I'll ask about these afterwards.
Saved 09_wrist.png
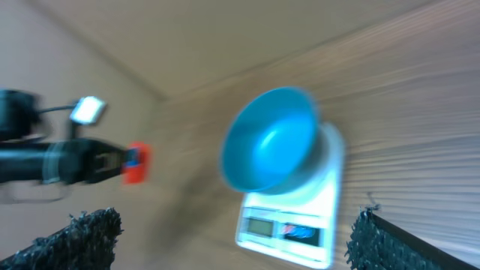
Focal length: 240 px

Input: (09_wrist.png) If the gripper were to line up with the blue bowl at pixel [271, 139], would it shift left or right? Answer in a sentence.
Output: The answer is right.
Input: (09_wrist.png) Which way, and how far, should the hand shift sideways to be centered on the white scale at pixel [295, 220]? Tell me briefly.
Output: 7.9 centimetres to the right, roughly.
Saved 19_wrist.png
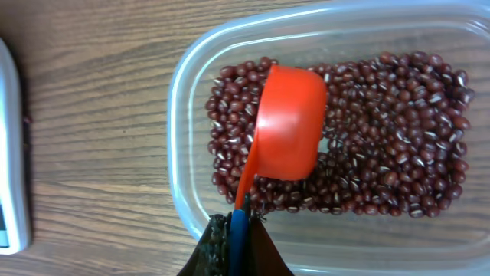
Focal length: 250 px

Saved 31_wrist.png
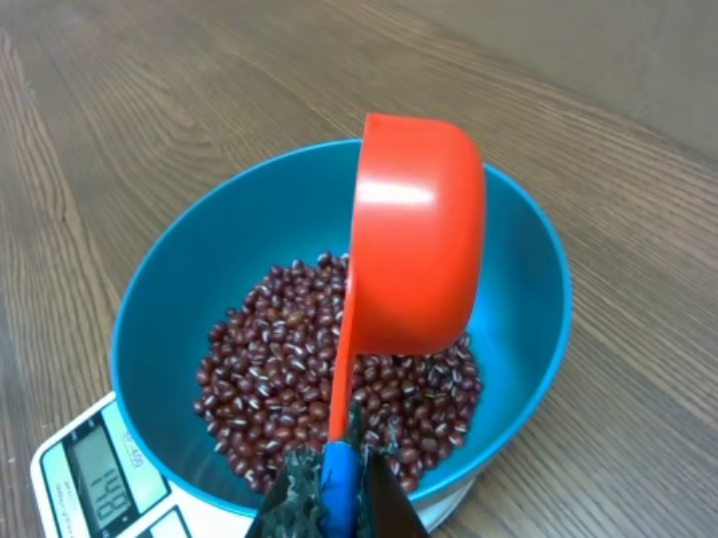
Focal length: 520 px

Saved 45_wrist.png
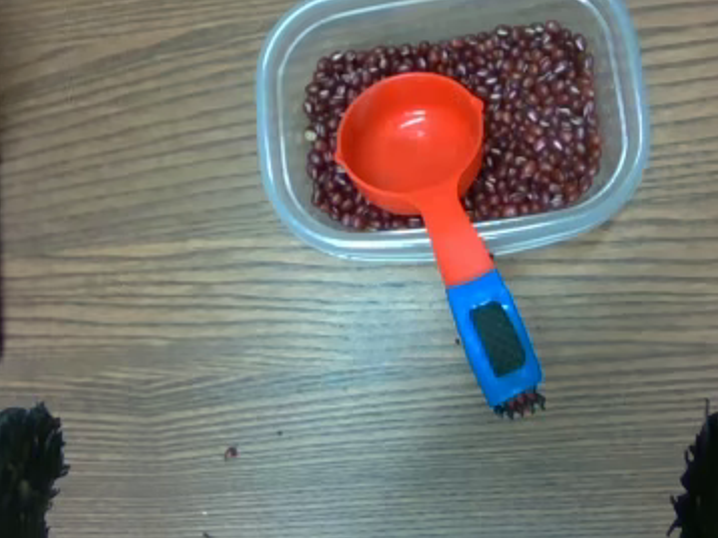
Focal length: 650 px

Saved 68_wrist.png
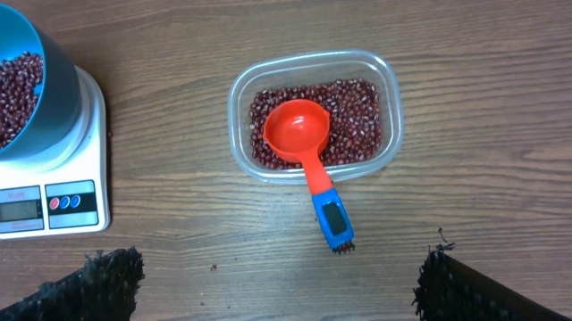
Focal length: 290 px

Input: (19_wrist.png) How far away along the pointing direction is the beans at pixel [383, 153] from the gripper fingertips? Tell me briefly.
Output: 5.5 centimetres forward.
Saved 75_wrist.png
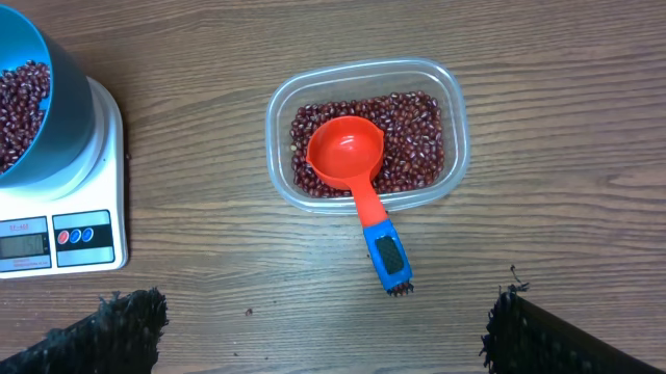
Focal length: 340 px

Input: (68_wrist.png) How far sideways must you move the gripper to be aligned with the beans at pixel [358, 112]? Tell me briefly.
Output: Close to 7.6 centimetres to the right.
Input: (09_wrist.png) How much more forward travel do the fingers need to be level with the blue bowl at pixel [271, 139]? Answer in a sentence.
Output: That'd be 31.4 centimetres.
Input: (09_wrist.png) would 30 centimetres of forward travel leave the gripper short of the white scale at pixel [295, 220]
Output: no
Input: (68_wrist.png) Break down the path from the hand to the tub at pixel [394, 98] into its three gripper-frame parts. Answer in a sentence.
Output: Shift 9.8 centimetres to the right, 1.3 centimetres up and 18.7 centimetres forward.
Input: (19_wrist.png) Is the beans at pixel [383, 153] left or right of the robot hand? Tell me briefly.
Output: Easy: right.
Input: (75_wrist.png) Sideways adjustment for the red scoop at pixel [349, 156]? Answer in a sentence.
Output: I'd say 1.5 centimetres to the right.
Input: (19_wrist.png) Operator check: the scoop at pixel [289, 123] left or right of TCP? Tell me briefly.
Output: Right, no doubt.
